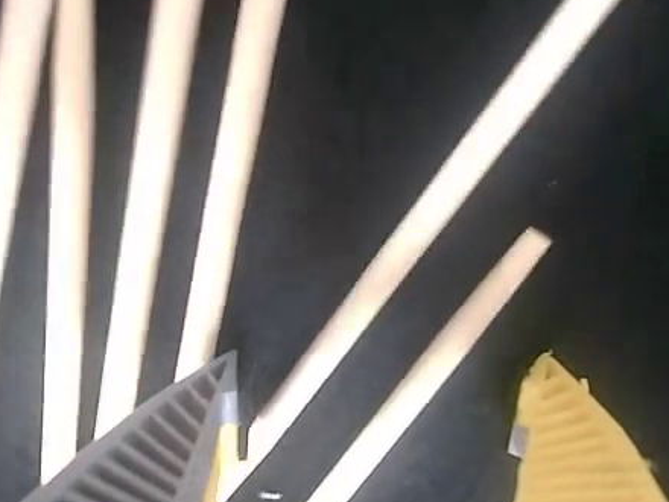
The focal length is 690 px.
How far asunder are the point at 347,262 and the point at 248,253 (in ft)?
0.056

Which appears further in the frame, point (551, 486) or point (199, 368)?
point (199, 368)

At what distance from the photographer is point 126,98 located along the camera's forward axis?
0.110m

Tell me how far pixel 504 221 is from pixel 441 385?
33mm

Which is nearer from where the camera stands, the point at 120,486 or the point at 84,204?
the point at 120,486

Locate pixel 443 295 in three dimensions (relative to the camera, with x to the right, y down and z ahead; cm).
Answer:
(1.9, 0.8, 12.0)

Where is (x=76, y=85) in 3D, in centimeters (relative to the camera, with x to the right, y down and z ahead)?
(-4.1, -2.6, 10.9)

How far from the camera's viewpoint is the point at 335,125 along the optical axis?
4.38 inches

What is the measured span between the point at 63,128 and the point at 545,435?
3.50 inches

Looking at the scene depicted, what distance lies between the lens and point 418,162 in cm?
11.3

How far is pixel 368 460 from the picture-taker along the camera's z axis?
13.2 cm

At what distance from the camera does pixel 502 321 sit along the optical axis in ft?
0.399

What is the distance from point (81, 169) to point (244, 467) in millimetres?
64

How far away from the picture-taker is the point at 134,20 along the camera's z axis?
0.106 metres

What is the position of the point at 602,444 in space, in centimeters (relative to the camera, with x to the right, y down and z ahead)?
(3.9, 2.8, 10.0)

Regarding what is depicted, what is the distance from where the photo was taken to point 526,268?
11.8 cm

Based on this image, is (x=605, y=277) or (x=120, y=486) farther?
(x=605, y=277)

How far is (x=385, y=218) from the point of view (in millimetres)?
116

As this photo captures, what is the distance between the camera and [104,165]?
4.46 inches

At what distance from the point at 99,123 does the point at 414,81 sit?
0.050m
